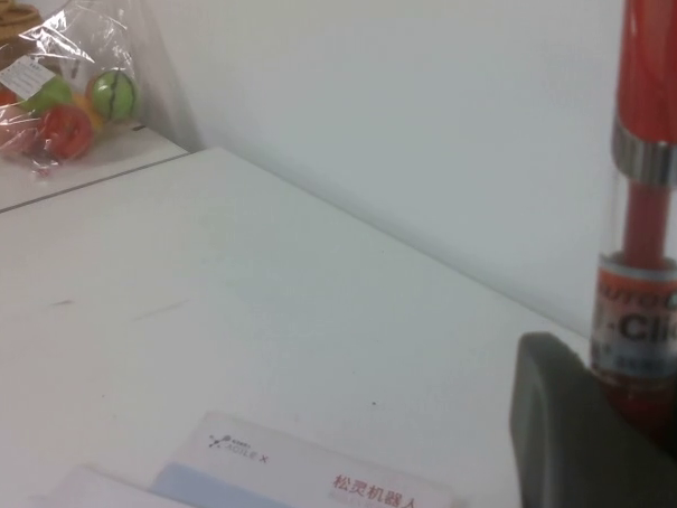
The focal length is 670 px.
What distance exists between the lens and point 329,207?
774mm

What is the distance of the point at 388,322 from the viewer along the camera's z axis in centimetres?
58.7

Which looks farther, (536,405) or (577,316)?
(577,316)

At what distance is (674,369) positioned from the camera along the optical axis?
98 mm

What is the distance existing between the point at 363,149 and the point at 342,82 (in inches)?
2.72

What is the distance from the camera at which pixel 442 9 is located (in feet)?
1.784

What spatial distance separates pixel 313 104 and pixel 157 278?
0.246m

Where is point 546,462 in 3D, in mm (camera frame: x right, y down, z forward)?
(23, 24, 77)

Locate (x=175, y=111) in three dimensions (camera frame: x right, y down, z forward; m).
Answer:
(-0.230, -0.201, 0.951)

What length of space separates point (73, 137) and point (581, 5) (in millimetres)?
682

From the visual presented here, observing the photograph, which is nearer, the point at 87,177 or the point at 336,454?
the point at 336,454

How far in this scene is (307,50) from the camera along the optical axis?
0.692 meters

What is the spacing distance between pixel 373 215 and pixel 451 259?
0.331 feet

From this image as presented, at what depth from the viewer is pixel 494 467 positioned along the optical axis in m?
0.447

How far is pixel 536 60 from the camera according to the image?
50.3 centimetres

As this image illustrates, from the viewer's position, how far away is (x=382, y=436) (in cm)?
46.8

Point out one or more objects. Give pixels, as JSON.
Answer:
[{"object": "pen", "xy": [647, 207]}]

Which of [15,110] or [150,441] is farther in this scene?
[15,110]
